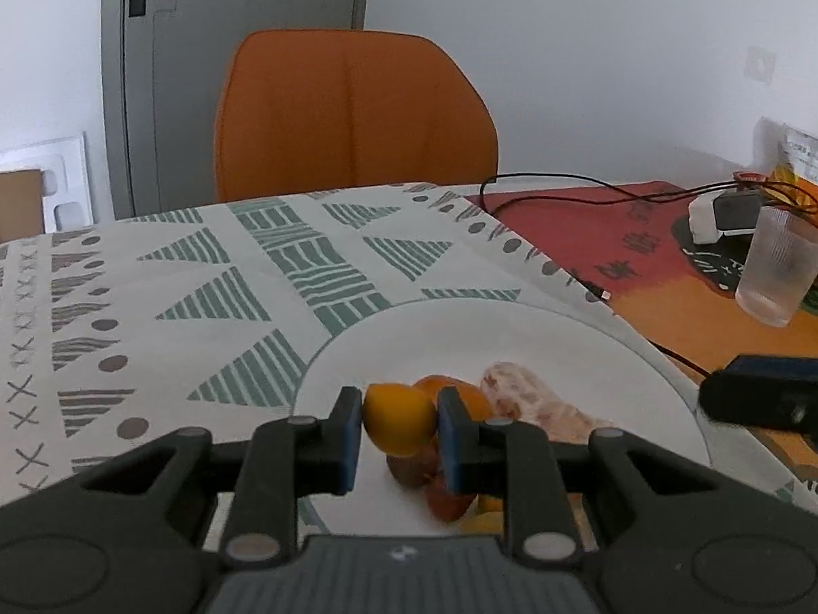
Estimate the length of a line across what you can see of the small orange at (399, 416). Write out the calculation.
Actual size ≈ 2.0 cm
Endpoints: (399, 384), (399, 456)
Size in the image = 456 - 384 = 72 px
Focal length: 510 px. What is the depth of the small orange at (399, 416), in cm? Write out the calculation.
Depth = focal length × actual size / size in the image = 510 × 2.0 / 72 = 14.2 cm
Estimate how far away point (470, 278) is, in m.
0.410
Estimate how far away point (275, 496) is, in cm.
7.2
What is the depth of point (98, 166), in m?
1.402
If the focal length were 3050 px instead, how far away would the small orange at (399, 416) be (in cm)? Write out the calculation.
Depth = focal length × actual size / size in the image = 3050 × 2.0 / 72 = 84.7 cm
